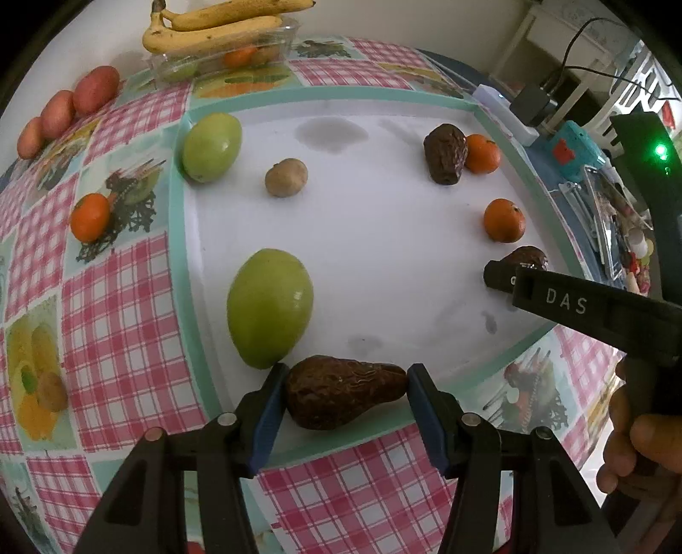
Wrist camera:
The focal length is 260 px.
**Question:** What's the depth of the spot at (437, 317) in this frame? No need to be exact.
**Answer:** Somewhere near 15 centimeters.

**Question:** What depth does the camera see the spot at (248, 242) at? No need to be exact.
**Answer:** The depth is 14 centimeters.

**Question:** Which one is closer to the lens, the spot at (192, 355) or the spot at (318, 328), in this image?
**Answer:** It looks like the spot at (192, 355) is nearer.

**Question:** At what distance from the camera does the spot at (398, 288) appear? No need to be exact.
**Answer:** It's 15 centimeters away.

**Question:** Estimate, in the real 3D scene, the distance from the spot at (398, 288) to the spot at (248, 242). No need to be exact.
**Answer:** 9 centimeters

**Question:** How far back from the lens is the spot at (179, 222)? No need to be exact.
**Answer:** 12 centimeters.

